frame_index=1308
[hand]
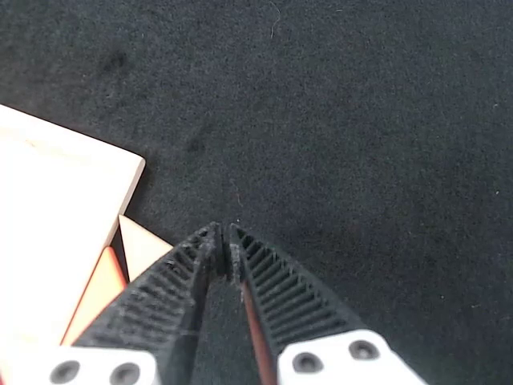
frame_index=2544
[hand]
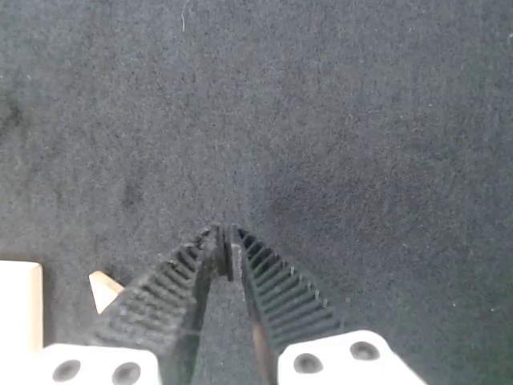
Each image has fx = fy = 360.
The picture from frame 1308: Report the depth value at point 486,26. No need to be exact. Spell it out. Eight inches
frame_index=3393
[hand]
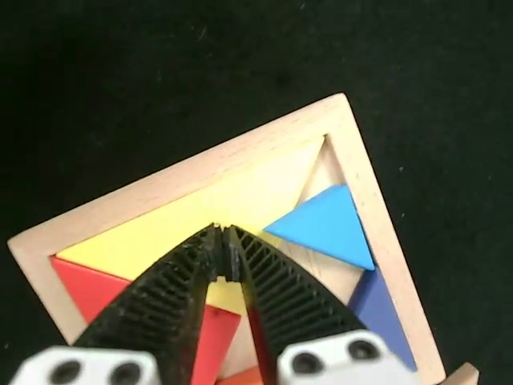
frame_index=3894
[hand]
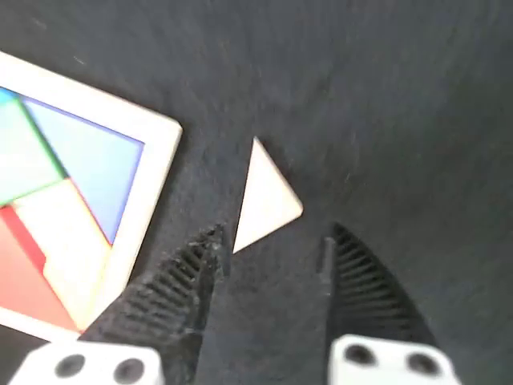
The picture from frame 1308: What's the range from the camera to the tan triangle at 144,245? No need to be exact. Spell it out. Six inches
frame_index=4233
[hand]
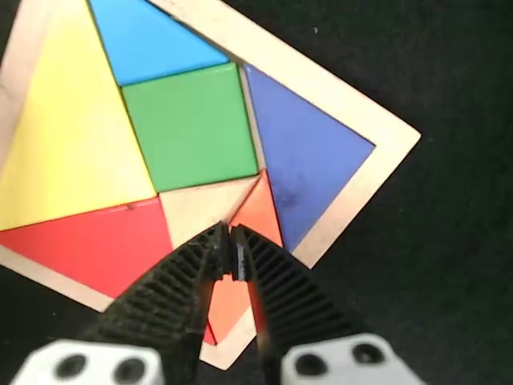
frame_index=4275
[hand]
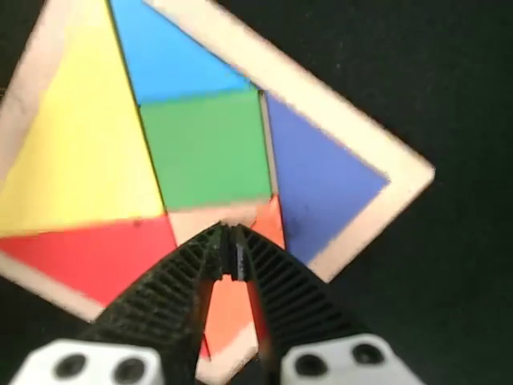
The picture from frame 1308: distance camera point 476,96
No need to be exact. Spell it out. Eight inches
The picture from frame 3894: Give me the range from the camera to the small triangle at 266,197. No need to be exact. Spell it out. Six inches
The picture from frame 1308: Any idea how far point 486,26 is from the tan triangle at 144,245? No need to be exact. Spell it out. Nine inches
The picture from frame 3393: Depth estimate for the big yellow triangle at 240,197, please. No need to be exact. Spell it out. Five inches
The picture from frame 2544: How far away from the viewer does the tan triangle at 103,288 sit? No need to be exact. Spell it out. Six inches
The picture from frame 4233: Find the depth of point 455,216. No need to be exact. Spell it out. Five inches
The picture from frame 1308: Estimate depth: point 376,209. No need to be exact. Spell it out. Seven inches
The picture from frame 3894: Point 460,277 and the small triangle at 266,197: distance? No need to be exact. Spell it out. Four inches
